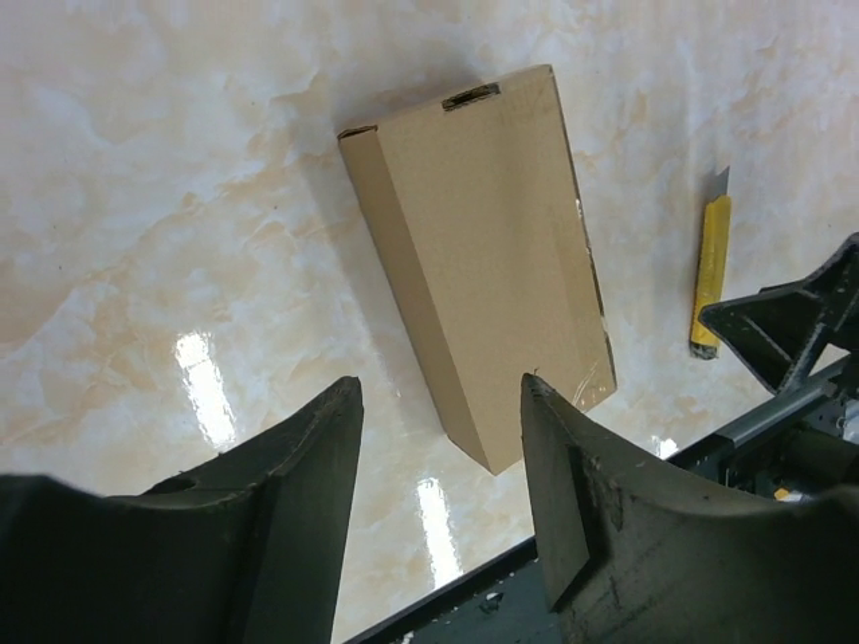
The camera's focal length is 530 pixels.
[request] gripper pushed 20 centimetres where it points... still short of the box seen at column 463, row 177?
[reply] nope
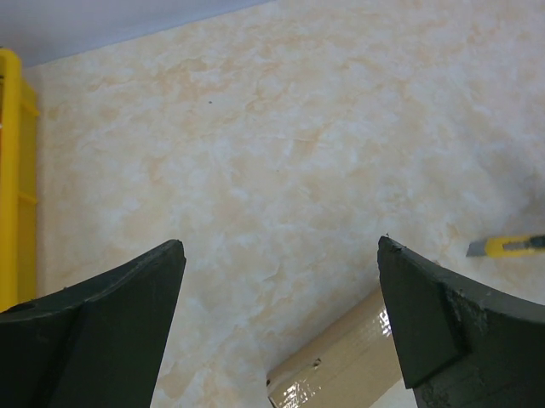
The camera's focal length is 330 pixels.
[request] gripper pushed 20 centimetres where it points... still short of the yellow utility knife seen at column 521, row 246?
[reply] nope
